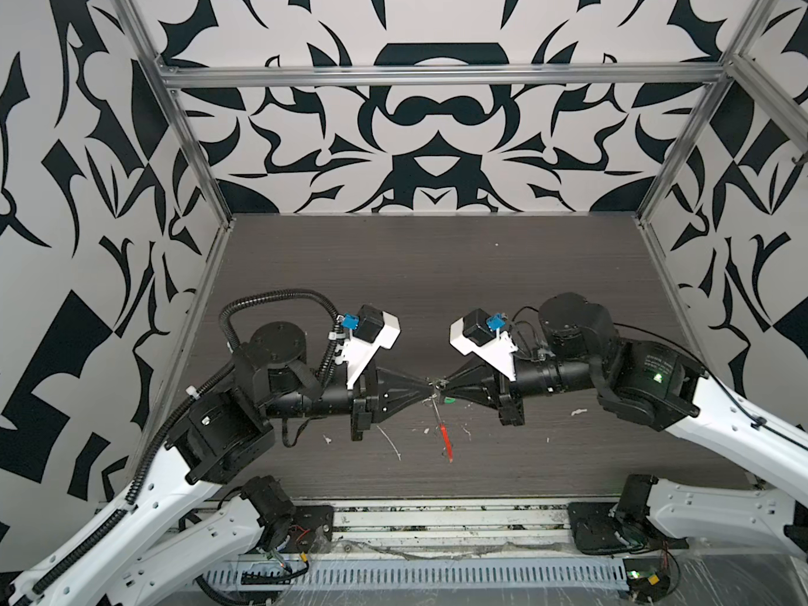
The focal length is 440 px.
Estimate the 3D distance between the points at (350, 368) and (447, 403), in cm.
16.0
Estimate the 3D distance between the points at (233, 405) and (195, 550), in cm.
22.8
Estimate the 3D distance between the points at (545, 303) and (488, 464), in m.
0.47
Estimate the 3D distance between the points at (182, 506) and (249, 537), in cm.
21.4
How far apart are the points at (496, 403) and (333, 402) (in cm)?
20.2
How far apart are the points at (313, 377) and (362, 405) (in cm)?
7.0
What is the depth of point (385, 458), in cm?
83.3
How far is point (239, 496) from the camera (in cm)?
64.3
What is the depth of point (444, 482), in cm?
80.1
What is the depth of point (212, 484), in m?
0.45
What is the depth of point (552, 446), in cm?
84.4
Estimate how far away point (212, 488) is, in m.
0.45
